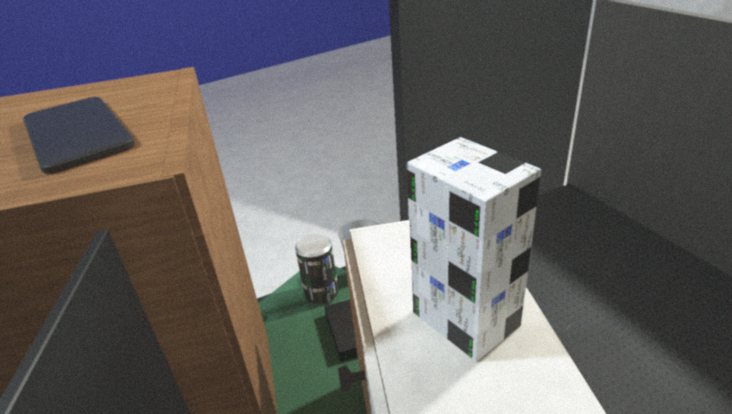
Guess how far the can seen at (317, 268) is from the lens. Reply in plain English.
The camera is 34.7 in from the can seen at (317, 268).
For my depth test, please say which of pixel (271, 371) and the box seen at (470, 241) is the farther object. Reply in plain English.
I'd go with pixel (271, 371).
Tell me the distance between the camera and pixel (75, 218). Reply in plain English.
Approximately 14.7 in.
